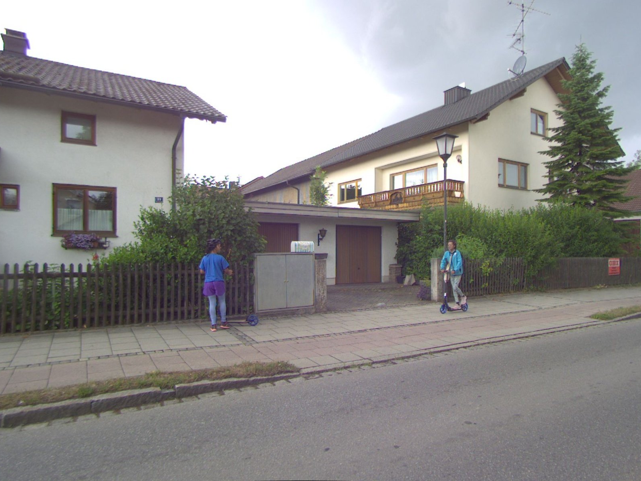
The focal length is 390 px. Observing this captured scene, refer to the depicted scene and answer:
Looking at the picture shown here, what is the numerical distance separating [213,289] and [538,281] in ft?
35.6

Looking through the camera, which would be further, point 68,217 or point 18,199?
point 68,217

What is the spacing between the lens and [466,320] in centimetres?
791

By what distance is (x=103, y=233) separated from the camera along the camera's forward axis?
10.1m

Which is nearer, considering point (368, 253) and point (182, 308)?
point (182, 308)

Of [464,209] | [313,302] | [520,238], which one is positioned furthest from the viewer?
[464,209]

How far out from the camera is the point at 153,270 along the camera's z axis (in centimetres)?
670

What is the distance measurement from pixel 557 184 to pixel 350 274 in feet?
32.6

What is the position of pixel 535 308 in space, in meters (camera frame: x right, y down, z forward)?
(5.02, 1.52, 9.45)

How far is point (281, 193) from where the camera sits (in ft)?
110

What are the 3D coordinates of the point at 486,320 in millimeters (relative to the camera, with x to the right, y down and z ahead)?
(3243, 1515, 7865)

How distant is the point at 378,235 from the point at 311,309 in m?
9.05

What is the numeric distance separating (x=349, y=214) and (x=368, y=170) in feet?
32.0

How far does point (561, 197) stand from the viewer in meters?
16.5

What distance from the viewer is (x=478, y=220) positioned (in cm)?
1400

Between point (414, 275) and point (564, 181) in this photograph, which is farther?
point (564, 181)

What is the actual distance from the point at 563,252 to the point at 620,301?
5436 millimetres

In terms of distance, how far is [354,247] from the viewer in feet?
53.1

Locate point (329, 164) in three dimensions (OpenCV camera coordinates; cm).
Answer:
(58, -501, 2715)

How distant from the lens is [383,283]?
14973 millimetres

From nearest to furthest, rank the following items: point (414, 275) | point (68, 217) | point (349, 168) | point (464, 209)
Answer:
point (68, 217) → point (464, 209) → point (414, 275) → point (349, 168)

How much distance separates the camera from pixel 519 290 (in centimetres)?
1217

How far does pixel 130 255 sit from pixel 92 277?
0.68m
